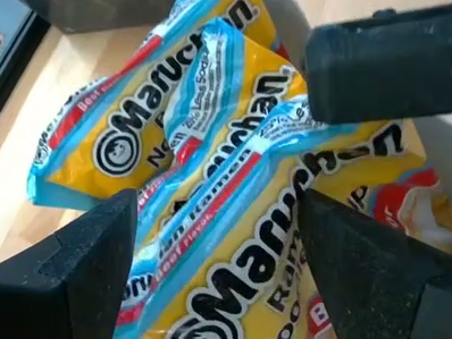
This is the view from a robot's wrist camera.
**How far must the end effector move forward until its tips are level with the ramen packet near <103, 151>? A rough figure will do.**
0.04 metres

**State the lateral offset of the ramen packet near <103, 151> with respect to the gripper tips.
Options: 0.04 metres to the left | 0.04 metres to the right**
0.04 metres to the left

